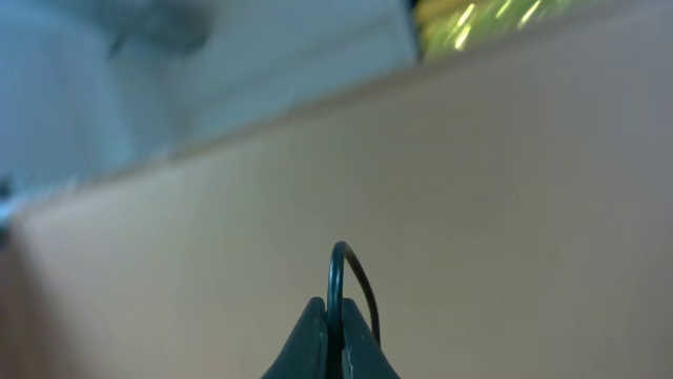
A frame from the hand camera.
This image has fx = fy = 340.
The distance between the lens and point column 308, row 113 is 0.547 m.
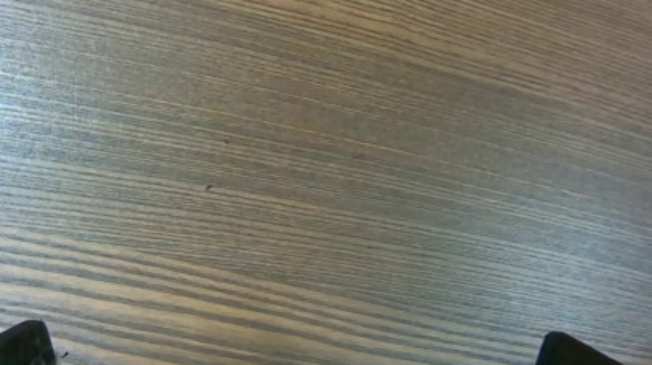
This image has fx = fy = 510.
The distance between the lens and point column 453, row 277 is 0.260 m.
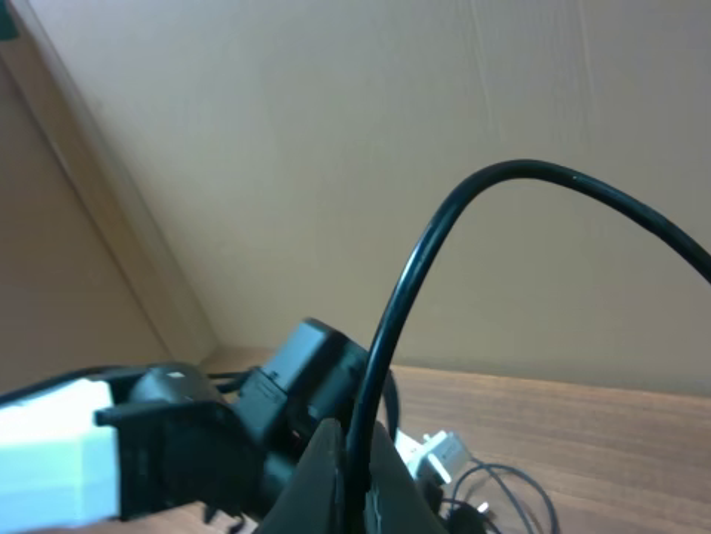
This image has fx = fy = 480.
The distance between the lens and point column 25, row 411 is 0.225 m.
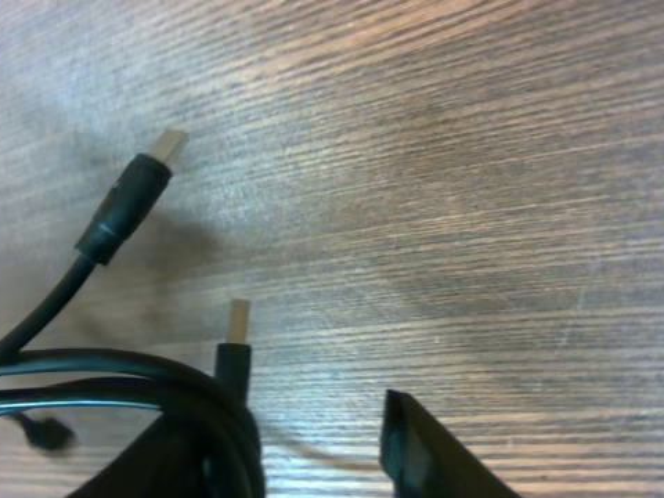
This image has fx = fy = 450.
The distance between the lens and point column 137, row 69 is 0.159 m.
